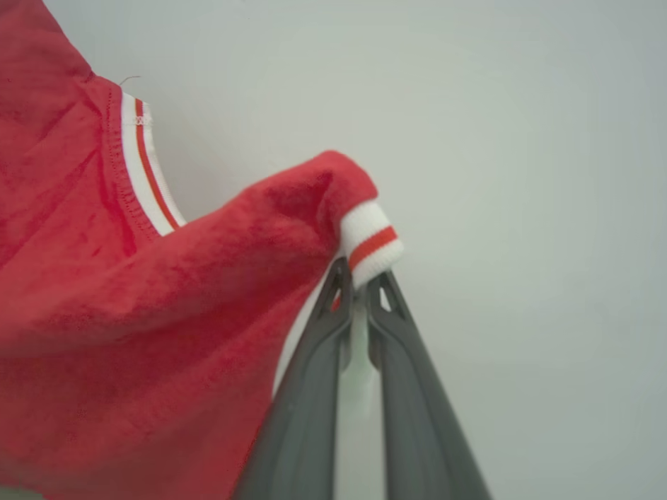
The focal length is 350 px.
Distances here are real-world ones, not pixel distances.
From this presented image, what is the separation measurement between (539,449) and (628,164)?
0.840ft

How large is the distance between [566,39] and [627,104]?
6.4cm

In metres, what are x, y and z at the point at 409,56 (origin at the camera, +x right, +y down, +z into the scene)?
(0.057, -0.145, 0.251)

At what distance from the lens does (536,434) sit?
0.965 feet

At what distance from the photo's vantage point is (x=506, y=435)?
30.5 cm

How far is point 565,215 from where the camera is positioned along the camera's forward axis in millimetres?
250

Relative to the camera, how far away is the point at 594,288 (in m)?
0.251

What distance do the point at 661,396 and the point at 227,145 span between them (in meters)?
0.411

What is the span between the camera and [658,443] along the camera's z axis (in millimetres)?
256

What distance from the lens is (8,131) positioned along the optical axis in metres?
0.218

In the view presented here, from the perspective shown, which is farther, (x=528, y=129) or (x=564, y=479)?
(x=564, y=479)

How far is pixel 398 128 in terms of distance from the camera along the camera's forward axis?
26.4 cm

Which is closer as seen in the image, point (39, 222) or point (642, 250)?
point (39, 222)

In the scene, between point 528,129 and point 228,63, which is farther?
point 228,63

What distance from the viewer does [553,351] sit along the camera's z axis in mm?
266

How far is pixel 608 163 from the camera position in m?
0.236

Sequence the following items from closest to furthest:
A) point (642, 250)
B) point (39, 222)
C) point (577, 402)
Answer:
point (39, 222)
point (642, 250)
point (577, 402)

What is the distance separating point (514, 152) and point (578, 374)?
187 mm

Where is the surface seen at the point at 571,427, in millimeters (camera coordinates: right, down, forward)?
(205, 154, 279)

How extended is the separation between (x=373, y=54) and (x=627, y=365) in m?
0.312

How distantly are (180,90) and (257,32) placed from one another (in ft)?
0.281

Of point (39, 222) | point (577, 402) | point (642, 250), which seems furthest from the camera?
point (577, 402)

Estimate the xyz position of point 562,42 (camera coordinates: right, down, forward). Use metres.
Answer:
(0.162, -0.148, 0.227)
